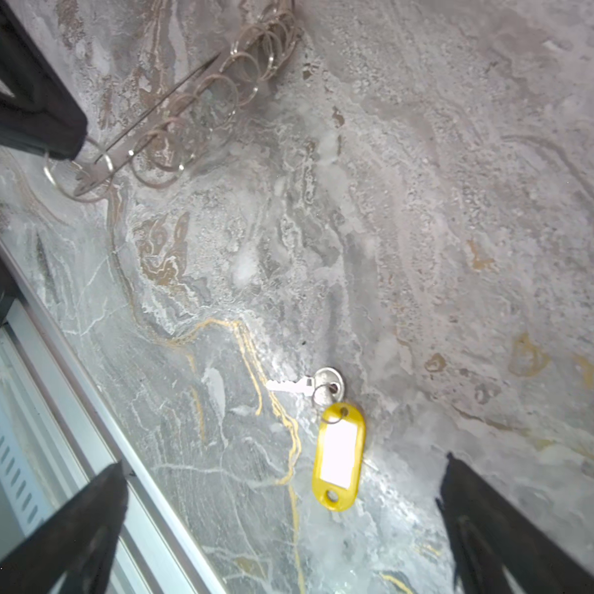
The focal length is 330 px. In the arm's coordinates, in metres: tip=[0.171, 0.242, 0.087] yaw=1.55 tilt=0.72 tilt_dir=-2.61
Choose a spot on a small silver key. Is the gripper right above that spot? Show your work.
Small silver key: pixel (318, 385)
Spot straight below the gripper: (343, 419)
Gap right in the image ≈ -0.013 m
Gap up in the image ≈ 0.014 m
Image right, in the arm's axes = (cos(yaw), sin(yaw)) = (cos(1.55), sin(1.55)) = (0.021, 1.000)
Image up, in the arm's axes = (-sin(yaw), cos(yaw)) = (-1.000, 0.021)
Move = gap right × image right + gap up × image up = -0.013 × (0.021, 1.000) + 0.014 × (-1.000, 0.021) = (-0.014, -0.013) m
Target = tip + move = (0.171, 0.242) + (-0.014, -0.013) = (0.157, 0.229) m
Length of the move = √((-0.014)² + (-0.013)²) = 0.019 m
Lined up (within 0.02 m)? 0.019 < 0.02, so yes
